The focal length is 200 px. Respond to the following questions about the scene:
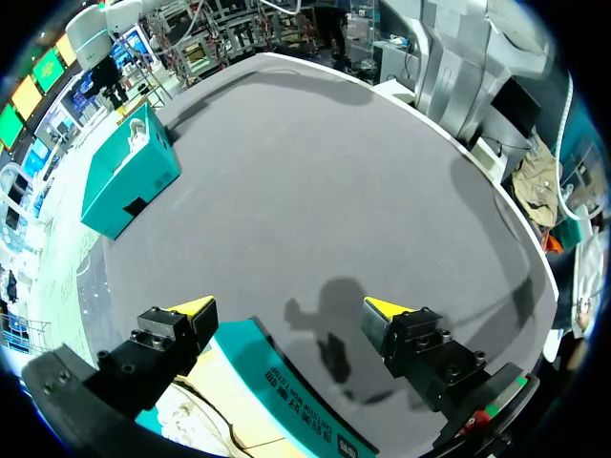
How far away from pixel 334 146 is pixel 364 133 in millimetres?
88

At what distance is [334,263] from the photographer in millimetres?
319

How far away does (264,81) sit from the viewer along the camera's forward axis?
59.2 cm

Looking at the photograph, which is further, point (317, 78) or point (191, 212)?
point (317, 78)

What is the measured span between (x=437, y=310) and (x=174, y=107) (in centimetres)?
110.3

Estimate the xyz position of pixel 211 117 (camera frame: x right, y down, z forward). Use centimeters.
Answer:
(-28.2, -35.6, 53.6)

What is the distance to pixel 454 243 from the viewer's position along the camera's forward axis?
29.7cm

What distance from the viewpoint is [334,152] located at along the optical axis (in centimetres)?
40.7

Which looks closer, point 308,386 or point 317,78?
point 308,386

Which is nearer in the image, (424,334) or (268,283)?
(424,334)

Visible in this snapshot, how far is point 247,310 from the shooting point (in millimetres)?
306

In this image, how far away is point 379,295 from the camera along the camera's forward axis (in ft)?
0.95

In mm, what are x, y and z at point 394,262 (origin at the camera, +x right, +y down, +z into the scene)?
(158, 57, 305)

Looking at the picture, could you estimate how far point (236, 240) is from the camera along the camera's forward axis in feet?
1.17

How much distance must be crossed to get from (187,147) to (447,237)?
68.0 centimetres

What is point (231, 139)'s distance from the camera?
0.47 meters

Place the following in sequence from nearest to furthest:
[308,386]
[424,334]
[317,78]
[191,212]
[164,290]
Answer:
[424,334], [308,386], [164,290], [191,212], [317,78]

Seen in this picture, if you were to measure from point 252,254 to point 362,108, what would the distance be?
467 mm

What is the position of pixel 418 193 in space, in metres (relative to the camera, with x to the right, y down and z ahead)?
(0.236, -0.070, 0.346)

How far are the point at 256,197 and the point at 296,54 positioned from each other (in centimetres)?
299.8

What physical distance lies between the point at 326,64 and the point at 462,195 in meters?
2.58

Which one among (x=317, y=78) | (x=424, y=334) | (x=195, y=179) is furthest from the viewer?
(x=317, y=78)

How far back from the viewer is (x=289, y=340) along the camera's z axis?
0.920 feet
